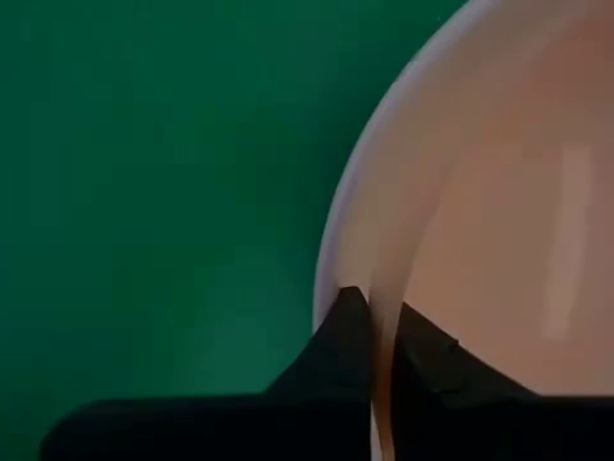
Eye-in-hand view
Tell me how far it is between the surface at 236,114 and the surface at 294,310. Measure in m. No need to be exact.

0.10m

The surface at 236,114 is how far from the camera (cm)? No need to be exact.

19cm

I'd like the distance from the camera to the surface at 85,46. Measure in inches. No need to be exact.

7in

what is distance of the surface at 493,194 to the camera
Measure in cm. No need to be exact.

13cm

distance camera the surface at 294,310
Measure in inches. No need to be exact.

8in

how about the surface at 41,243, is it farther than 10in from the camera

No

